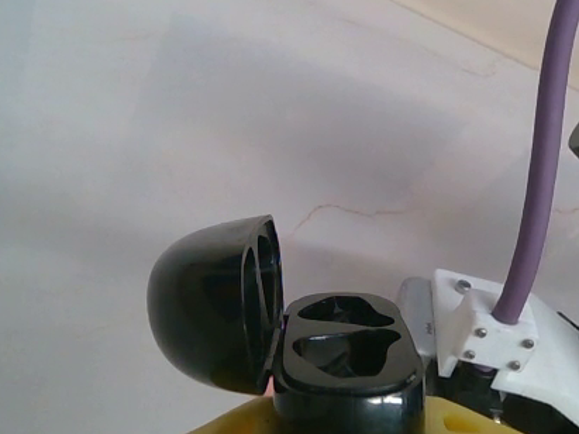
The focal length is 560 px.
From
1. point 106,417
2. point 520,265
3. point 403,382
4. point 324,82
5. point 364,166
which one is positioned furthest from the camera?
point 324,82

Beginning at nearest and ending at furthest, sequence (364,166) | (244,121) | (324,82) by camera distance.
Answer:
(244,121) → (364,166) → (324,82)

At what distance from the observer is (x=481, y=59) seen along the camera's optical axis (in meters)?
0.581

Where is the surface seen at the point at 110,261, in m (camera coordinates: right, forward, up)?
(-0.080, 0.259, -0.020)

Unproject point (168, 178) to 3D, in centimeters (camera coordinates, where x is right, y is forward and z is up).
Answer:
(-6.3, 30.1, 2.0)

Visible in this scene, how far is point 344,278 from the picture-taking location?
31.5 centimetres

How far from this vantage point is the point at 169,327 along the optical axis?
0.074m

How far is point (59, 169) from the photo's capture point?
27.4cm

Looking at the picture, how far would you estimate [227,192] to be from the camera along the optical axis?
0.314m

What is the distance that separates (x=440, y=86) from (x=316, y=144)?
19.1cm

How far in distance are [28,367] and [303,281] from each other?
0.448 ft

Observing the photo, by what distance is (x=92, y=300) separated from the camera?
0.802 ft

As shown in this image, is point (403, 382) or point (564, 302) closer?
point (403, 382)

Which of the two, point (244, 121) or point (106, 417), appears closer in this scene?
point (106, 417)

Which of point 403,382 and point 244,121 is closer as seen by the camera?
point 403,382

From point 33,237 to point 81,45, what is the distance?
132 millimetres

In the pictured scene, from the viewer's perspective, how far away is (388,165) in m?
0.396

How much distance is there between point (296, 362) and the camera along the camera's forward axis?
0.074m

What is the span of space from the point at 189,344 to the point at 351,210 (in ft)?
0.934

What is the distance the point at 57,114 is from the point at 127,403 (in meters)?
0.152

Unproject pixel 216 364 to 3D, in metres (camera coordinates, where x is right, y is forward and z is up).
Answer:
(-0.009, 0.072, -0.019)

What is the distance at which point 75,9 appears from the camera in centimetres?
34.4

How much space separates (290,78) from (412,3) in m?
0.265
